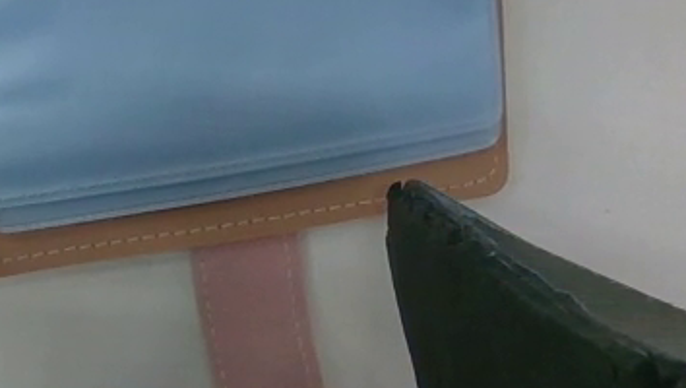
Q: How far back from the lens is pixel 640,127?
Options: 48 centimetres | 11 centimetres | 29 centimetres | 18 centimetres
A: 18 centimetres
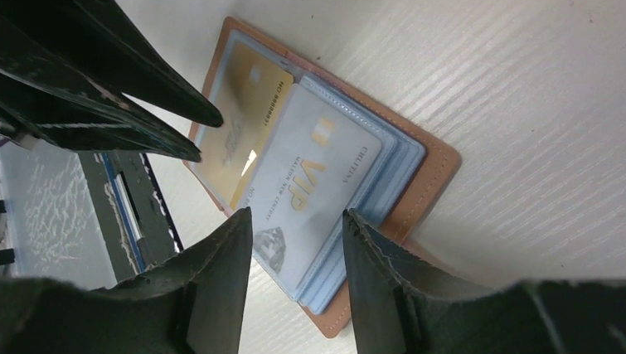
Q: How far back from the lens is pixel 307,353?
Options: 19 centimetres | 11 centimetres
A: 19 centimetres
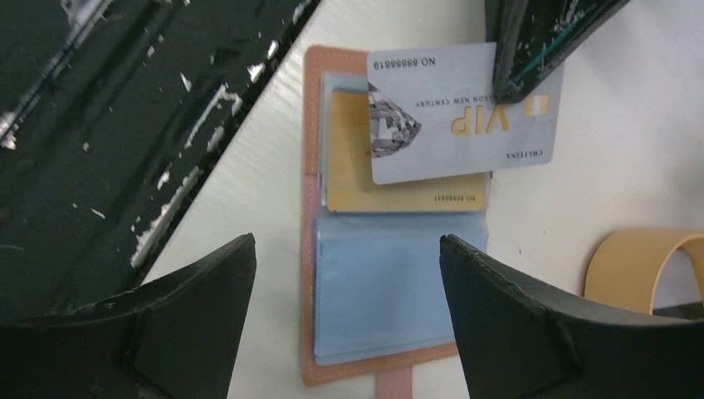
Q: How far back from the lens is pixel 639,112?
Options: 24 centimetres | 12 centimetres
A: 24 centimetres
